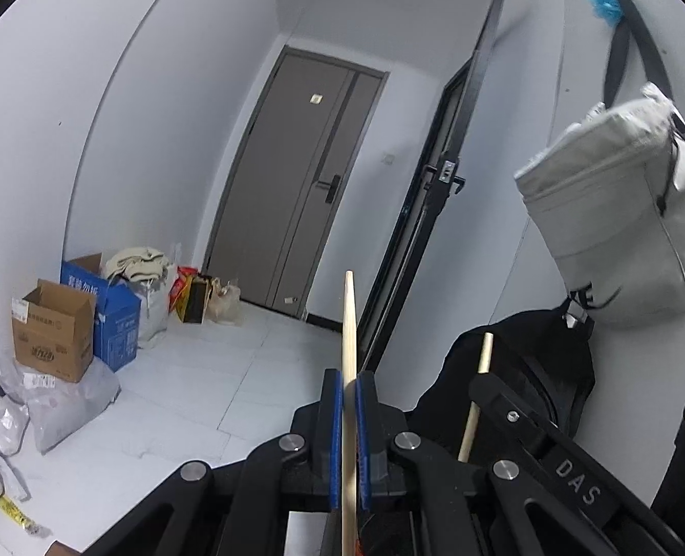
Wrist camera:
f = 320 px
viewer distance to the surface at (222,92):
154cm.
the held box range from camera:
No held box in this image.
more distant: the surface at (289,498) or the black backpack:
The black backpack.
the grey door at (306,184) depth:
217cm.
the surface at (350,192) depth estimate:
217cm.
